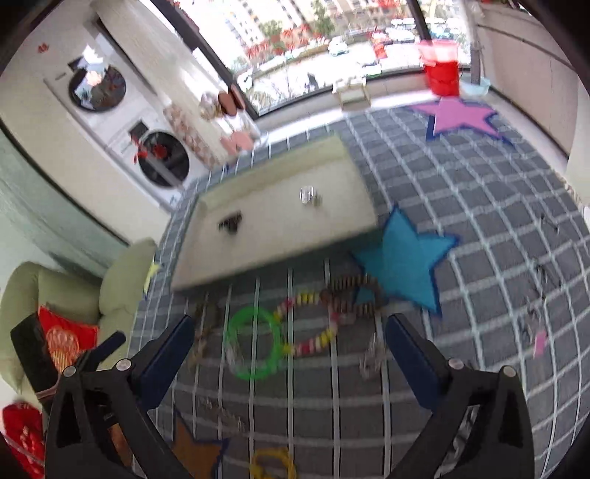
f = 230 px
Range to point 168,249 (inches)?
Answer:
16.7
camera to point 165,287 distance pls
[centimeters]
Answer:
35.9
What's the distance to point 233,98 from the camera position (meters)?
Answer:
1.439
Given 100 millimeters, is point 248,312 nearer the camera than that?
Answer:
Nope.
